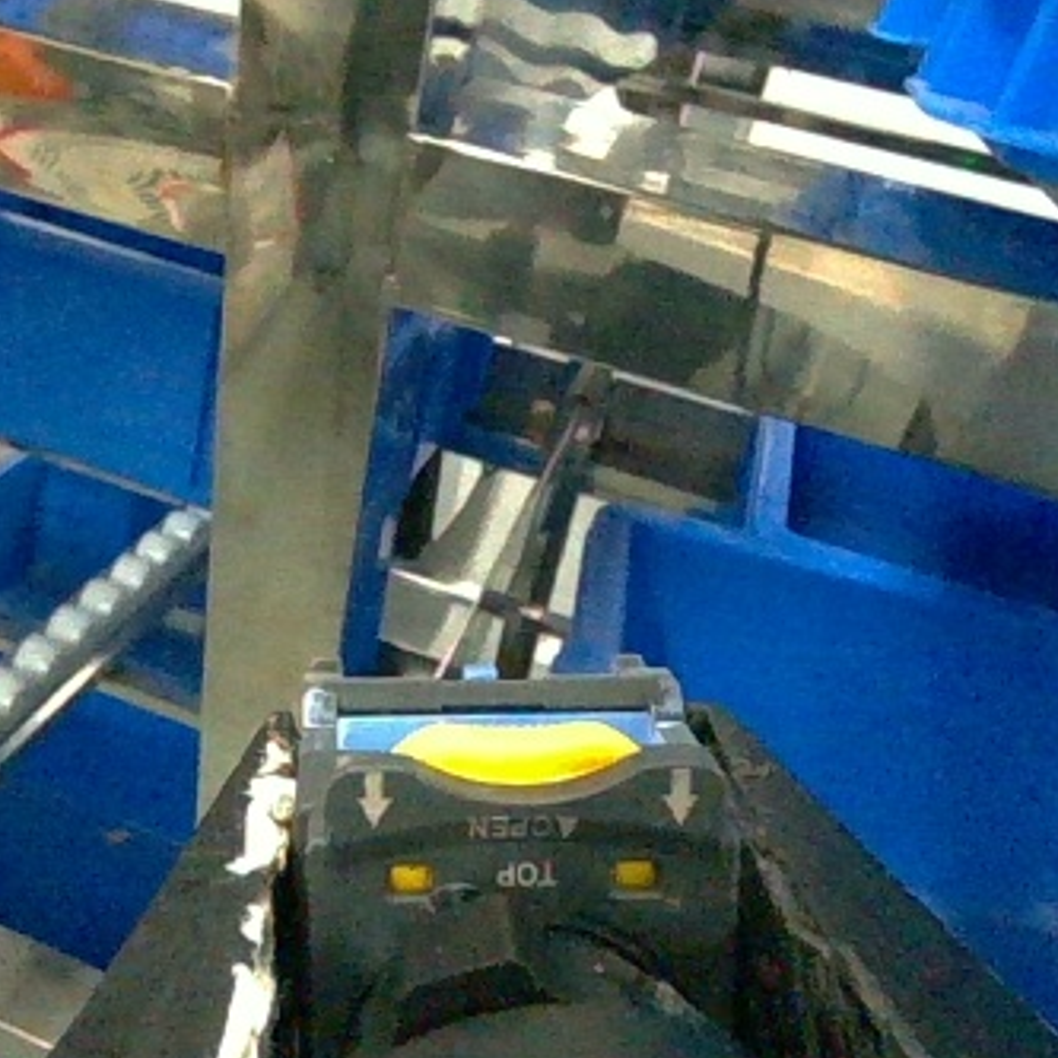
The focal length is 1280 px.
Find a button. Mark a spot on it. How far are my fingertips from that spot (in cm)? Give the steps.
Where the fingertips would meet: at (496, 749), depth: about 10.0 cm
Button: at (484, 754), depth: about 8.6 cm
Forward = object depth - fingertip depth = 8.6 - 10.0 = -1.4 cm
Right of the fingertips: about -0.2 cm
Down from the fingertips: about -0.3 cm
Straight-line distance = sqrt(forward^2 + right^2 + down^2) = sqrt((-1.4)^2 + (-0.2)^2 + (-0.3)^2) = 1.4 cm
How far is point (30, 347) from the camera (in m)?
0.877
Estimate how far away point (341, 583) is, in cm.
30.5
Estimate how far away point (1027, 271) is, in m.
0.222
